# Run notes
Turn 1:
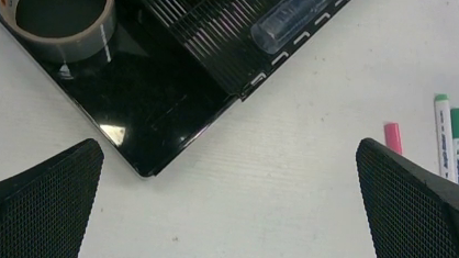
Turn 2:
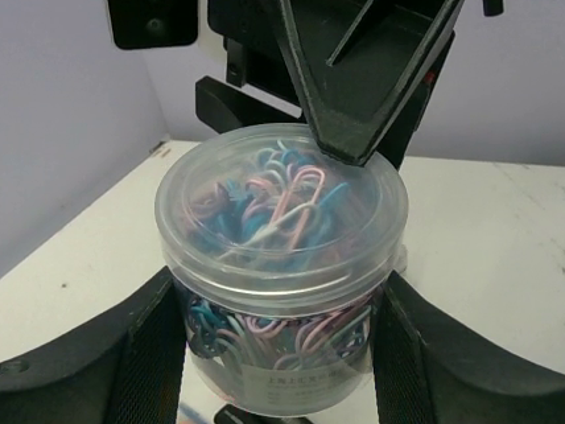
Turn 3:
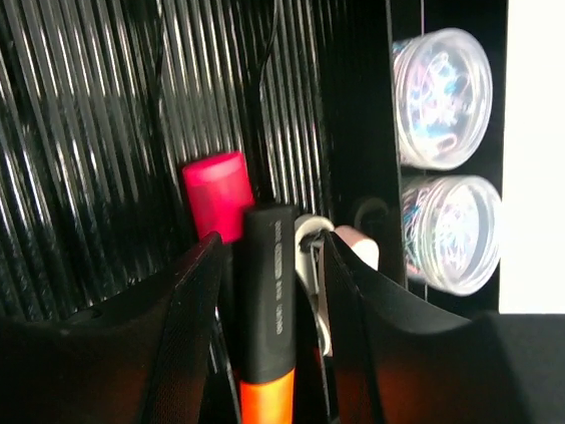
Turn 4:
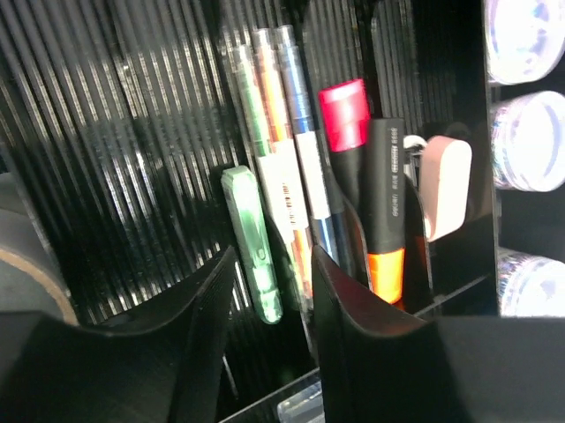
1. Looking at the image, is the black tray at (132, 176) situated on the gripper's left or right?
left
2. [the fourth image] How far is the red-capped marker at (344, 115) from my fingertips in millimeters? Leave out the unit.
92
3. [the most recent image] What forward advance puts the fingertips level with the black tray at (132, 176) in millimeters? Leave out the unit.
35
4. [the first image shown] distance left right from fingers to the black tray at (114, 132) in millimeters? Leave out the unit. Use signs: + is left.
+98
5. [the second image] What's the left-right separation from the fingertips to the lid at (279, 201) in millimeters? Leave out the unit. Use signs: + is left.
-2
